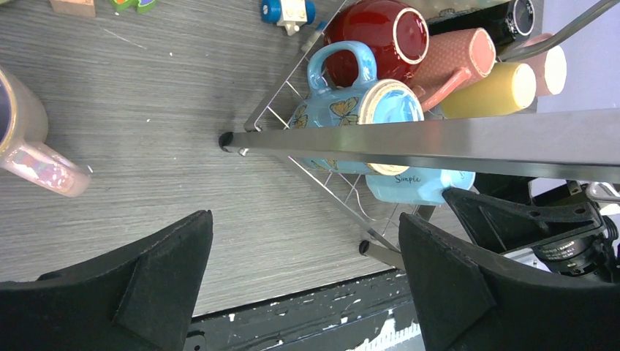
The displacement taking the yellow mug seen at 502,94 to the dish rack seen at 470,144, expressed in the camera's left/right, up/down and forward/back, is 0.192 m left, 0.095 m down and 0.293 m back.
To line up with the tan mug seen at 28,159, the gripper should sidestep left.
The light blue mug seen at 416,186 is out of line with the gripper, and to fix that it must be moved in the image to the left.
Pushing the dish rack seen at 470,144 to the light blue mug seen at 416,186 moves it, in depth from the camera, farther
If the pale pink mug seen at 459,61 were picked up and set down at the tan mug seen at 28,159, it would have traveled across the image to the left.
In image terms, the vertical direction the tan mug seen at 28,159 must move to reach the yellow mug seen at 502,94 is up.
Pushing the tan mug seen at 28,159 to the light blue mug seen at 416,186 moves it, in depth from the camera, farther
